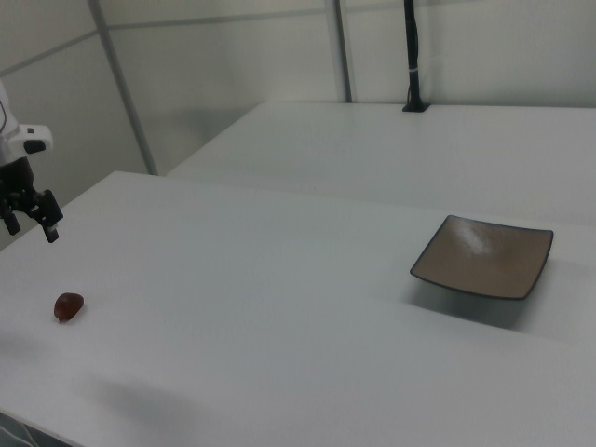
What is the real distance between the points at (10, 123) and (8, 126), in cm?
0.7
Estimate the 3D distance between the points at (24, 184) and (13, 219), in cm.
12.3
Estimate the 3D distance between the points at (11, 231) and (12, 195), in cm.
10.0
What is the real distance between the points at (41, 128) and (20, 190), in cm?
11.3
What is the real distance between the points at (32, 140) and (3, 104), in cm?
6.9
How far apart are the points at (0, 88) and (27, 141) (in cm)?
9.1
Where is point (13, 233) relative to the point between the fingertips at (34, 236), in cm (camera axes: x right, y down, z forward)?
-4.4, -0.5, 0.7
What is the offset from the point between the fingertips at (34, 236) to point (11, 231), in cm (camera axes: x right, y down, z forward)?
-4.5, -0.9, 0.2
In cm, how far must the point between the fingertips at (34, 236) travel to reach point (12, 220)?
5.2
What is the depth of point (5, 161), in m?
0.929
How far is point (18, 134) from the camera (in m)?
0.934
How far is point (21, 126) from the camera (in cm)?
96.6
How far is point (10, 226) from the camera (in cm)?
105.8
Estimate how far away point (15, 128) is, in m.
0.932
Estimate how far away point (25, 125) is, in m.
0.975
